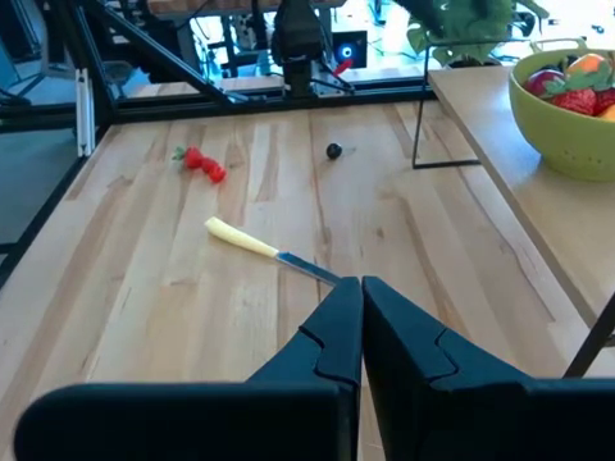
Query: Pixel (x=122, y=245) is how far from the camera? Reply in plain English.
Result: Depth: 0.531 meters.
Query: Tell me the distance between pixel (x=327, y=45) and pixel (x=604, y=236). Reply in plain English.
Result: About 0.621 meters apart.
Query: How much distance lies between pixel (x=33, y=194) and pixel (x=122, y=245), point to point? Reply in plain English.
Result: Looks like 0.245 meters.
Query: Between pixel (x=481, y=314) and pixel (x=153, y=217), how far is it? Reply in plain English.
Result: Straight line: 0.427 meters.
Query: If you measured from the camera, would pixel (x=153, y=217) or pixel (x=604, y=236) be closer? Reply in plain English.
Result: Pixel (x=604, y=236).
